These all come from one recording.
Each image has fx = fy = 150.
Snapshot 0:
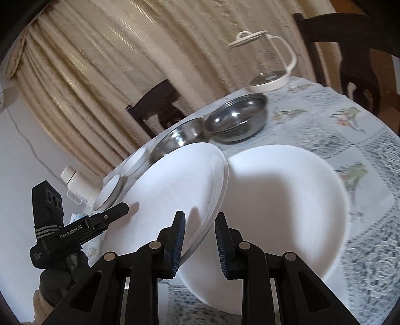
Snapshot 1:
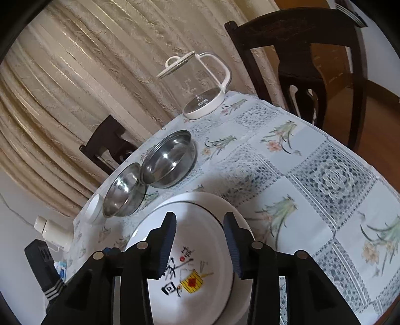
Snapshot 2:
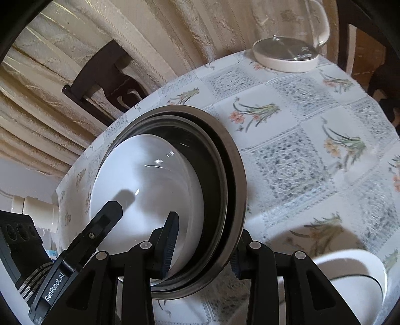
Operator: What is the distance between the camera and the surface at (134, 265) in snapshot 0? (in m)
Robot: About 0.060 meters from the camera.
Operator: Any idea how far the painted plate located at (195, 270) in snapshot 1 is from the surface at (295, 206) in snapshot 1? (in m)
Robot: Around 0.139 meters, point to point.
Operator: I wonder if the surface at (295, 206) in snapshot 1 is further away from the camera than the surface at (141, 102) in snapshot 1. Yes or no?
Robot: No.
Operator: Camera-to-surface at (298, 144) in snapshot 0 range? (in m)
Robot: Its depth is about 0.201 meters.
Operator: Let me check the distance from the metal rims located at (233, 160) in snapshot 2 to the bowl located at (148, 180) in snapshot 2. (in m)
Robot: Best guess: 0.086 meters.
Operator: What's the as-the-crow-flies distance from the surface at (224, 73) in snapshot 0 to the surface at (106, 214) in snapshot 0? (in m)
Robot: About 0.762 meters.
